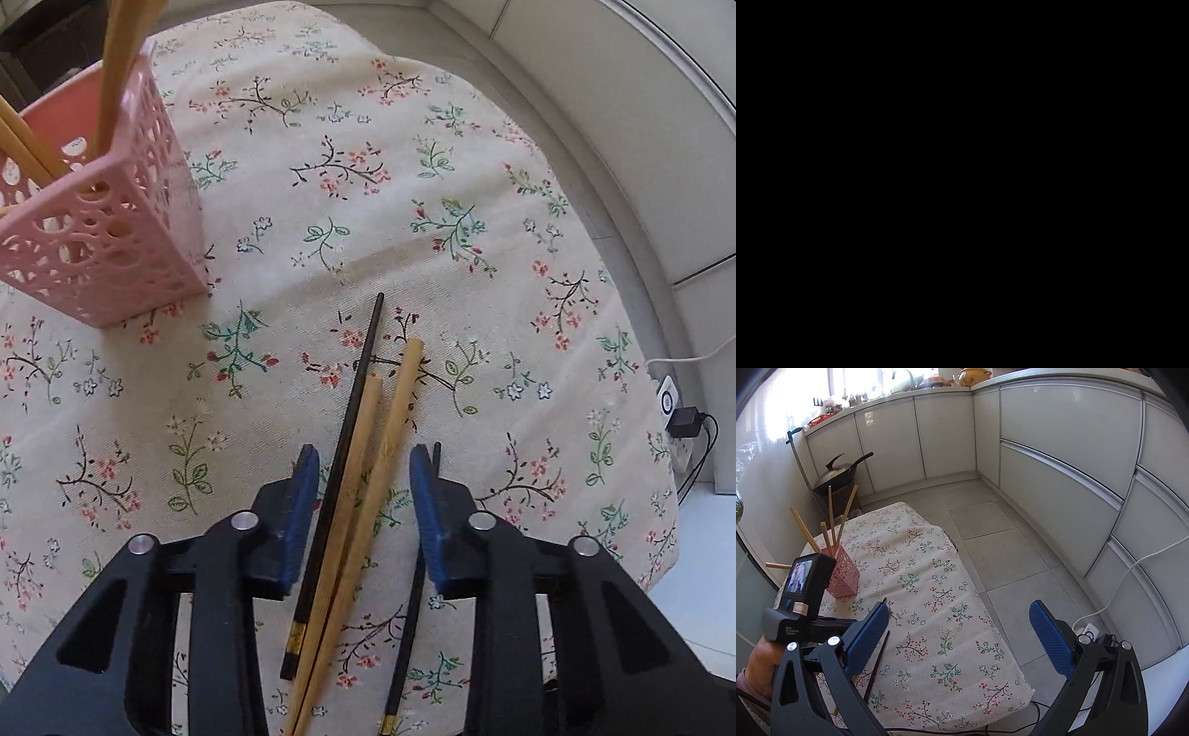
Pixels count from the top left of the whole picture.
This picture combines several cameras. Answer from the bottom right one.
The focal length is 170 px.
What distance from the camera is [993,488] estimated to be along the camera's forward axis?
1.134 m

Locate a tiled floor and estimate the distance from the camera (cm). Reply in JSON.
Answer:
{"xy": [1005, 527], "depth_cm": 89.1}

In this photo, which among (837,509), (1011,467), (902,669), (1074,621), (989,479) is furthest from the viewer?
(989,479)

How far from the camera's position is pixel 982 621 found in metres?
0.283

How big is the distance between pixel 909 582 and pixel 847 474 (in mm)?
874

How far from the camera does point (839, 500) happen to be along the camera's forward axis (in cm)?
85.1

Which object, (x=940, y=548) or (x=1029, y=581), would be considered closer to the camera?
(x=940, y=548)

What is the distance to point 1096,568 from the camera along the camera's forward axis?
0.446m

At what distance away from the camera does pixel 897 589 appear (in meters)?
0.342

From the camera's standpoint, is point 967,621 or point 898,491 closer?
point 967,621

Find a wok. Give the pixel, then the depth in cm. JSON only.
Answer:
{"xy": [837, 476], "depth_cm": 73.5}

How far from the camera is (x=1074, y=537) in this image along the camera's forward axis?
0.529 meters

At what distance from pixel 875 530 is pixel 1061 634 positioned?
532mm

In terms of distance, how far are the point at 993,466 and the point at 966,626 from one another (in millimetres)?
1015

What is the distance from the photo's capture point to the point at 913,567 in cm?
37.8

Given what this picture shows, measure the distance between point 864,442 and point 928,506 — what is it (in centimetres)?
67.0

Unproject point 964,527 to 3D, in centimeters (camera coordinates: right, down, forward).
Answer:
(2.3, -14.7, 91.2)

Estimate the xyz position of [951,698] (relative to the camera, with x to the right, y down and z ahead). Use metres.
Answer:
(-0.011, 0.212, 0.195)

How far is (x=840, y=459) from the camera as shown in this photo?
87.7 cm
